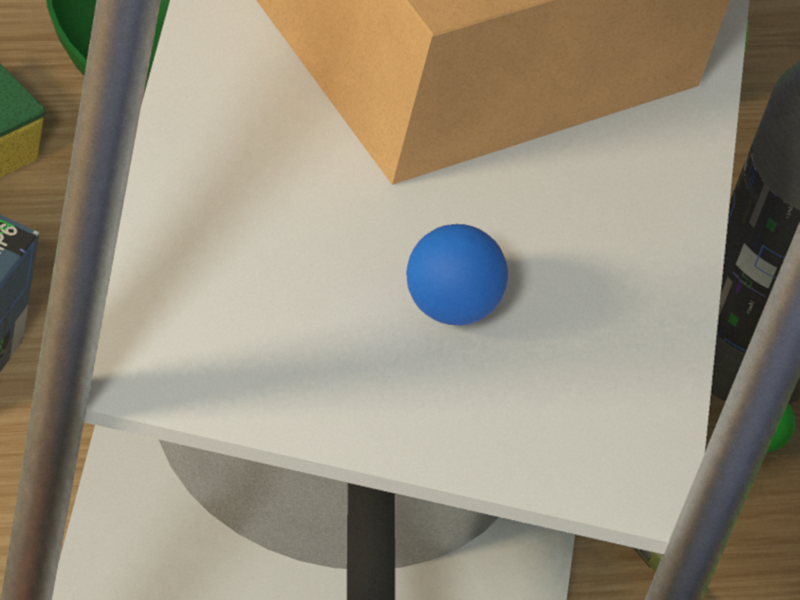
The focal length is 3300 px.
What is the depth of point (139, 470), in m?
1.63
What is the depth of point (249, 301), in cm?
128.6
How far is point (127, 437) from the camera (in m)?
1.64
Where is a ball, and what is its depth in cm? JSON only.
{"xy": [457, 274], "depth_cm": 126.8}
